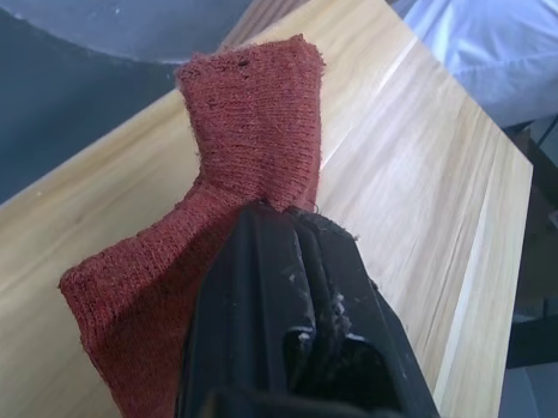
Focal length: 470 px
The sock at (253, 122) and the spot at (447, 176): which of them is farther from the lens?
The spot at (447, 176).
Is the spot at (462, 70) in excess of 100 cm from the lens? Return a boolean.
False
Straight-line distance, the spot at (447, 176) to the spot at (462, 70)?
~53.5 cm.
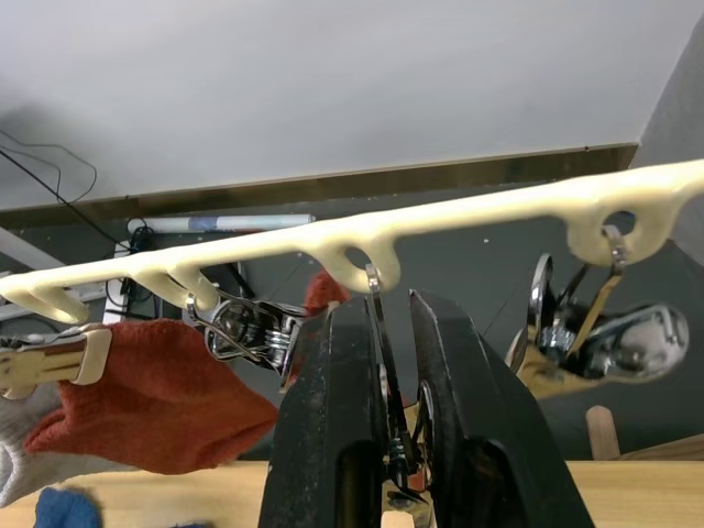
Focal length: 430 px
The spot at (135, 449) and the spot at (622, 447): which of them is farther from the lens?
The spot at (622, 447).
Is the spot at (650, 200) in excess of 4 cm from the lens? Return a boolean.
True
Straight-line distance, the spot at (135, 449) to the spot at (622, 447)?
~84.3 cm.
